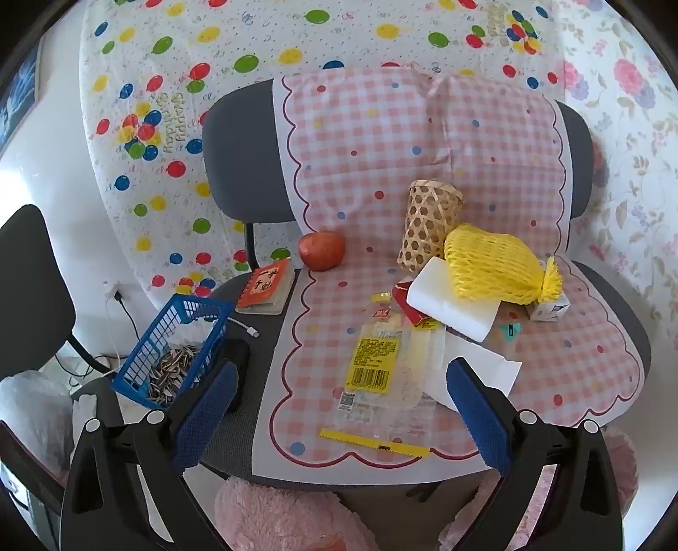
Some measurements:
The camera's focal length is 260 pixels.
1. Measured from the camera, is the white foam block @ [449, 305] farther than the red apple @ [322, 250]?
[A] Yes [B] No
[B]
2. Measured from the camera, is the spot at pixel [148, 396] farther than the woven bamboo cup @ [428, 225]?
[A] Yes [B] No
[B]
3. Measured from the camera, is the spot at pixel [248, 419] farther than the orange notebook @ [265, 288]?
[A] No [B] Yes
[A]
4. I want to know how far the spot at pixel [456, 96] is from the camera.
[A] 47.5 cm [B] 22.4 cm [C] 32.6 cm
[C]
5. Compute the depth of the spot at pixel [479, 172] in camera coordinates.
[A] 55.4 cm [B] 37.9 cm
[B]
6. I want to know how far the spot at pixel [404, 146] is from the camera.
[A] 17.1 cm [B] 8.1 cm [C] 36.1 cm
[C]
